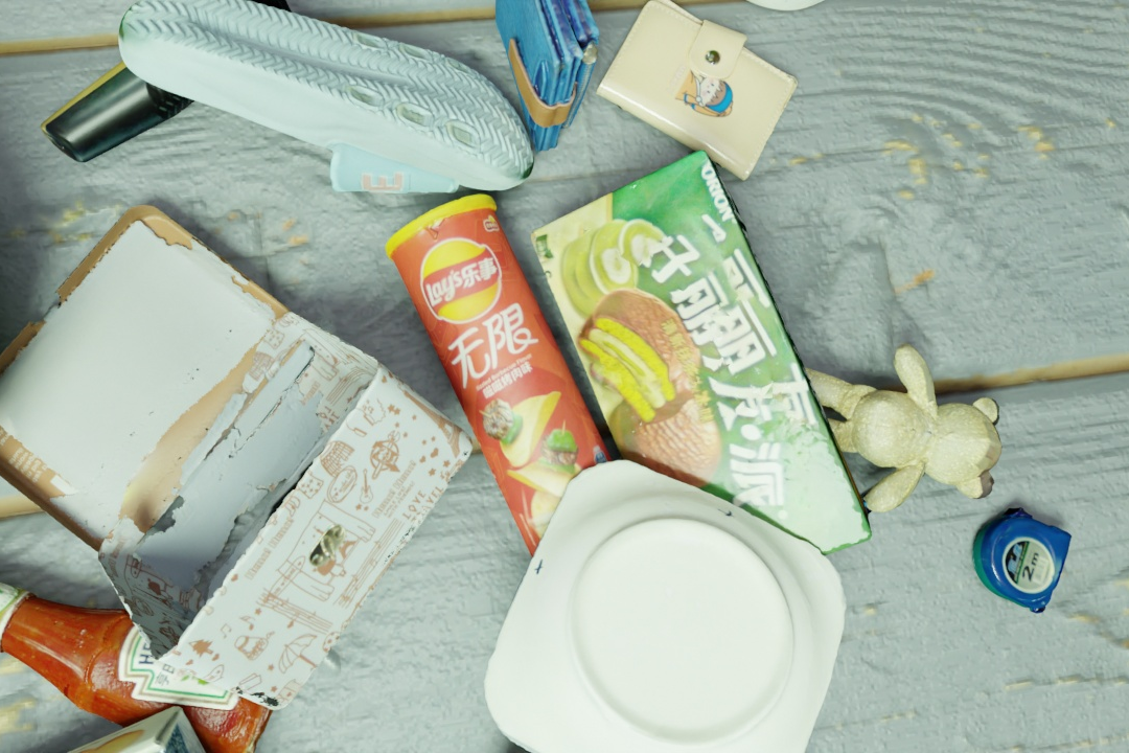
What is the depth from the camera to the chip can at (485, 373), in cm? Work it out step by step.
Edge pixels: (418, 215), (558, 505)
Physical size parallel to the image plane ≈ 19.1 cm
Size in pixels = √((558 - 418)² + (505 - 215)²) = 322 px
Focal length ≈ 960 px
Depth = focal length × physical size / size in pixels = 960 × 19.1 / 322 = 56.9 cm
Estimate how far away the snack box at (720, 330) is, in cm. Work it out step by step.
Edge pixels: (657, 169), (822, 552)
Physical size parallel to the image plane ≈ 24.7 cm
Size in pixels = √((822 - 657)² + (552 - 169)²) = 417 px
Depth = focal length × physical size / size in pixels = 960 × 24.7 / 417 = 56.9 cm
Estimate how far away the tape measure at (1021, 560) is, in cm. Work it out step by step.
Edge pixels: (976, 534), (1060, 576)
Physical size parallel to the image plane ≈ 6.0 cm
Size in pixels = √((1060 - 976)² + (576 - 534)²) = 94 px
Depth = focal length × physical size / size in pixels = 960 × 6.0 / 94 = 61.3 cm
